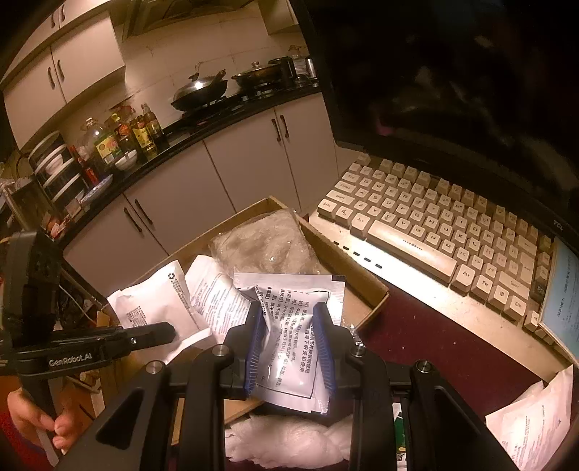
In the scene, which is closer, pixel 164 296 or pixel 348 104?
pixel 164 296

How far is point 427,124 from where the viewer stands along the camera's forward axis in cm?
18.7

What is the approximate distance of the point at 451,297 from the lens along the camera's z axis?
0.561ft

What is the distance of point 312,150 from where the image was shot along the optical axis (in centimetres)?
120.1

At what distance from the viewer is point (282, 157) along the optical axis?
1.092 meters

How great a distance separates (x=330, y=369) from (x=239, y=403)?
13.6cm

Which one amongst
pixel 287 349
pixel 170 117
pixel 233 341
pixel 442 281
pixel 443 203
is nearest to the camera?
pixel 233 341

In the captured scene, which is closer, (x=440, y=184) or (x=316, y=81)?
(x=440, y=184)

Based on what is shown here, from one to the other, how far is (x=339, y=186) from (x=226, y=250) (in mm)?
166

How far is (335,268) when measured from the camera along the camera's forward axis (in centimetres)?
22.1

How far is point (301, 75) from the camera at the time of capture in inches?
50.69

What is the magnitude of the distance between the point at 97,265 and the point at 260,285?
95.9 centimetres

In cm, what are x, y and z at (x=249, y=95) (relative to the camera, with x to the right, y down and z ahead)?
(-18.7, -79.6, 94.0)

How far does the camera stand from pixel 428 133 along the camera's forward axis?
195 millimetres

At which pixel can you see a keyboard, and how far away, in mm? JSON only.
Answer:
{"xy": [444, 224], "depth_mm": 194}

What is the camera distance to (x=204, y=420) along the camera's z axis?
4.4 cm

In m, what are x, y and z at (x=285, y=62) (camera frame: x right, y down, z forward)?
(-0.001, -1.260, 1.107)

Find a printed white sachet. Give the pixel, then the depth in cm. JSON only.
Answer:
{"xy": [289, 314], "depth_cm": 11.7}

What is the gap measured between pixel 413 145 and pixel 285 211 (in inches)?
7.26
